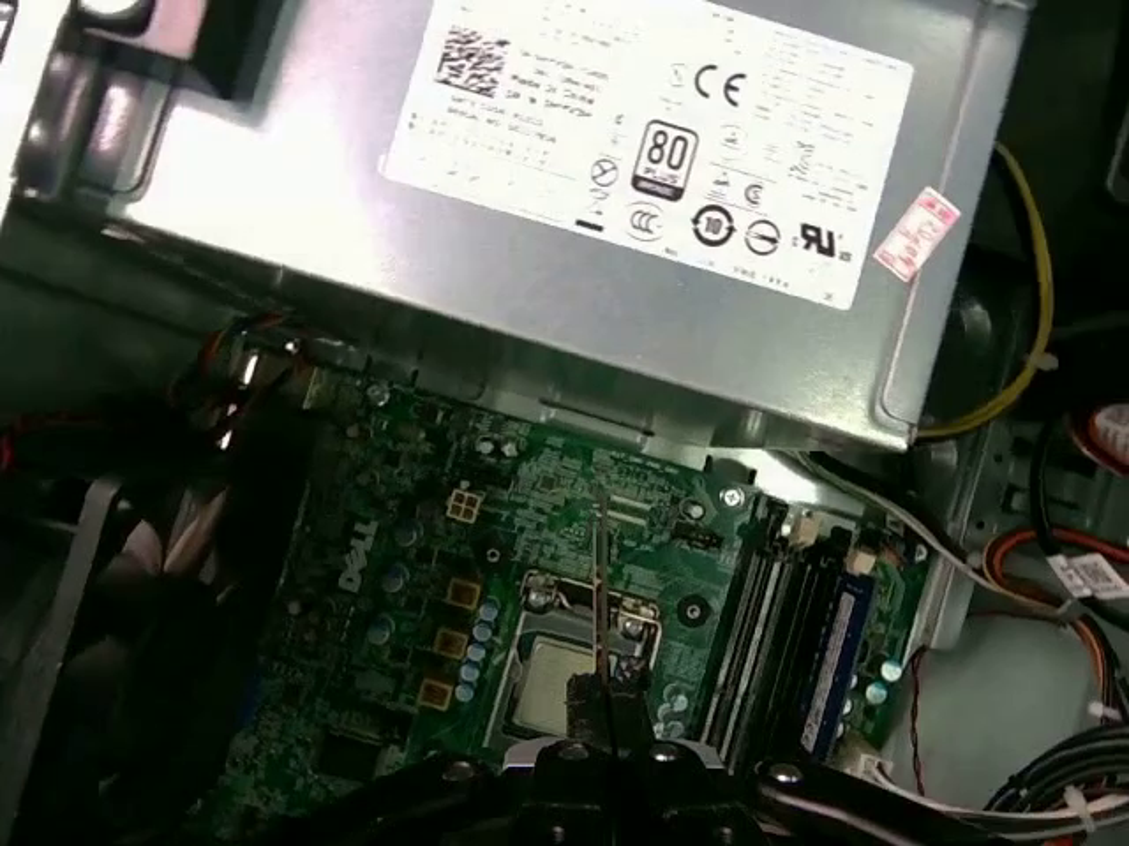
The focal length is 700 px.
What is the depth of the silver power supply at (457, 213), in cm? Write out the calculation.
Actual span: about 13.6 cm
Opposite edges: (119, 206), (969, 225)
Span in the image = sqrt((969 - 119)^2 + (225 - 206)^2) = 850 px
Depth = focal length * actual span / span in the image = 700 * 13.6 / 850 = 11.2 cm
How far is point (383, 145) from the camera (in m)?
0.110
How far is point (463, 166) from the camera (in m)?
0.111
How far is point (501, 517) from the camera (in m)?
0.250
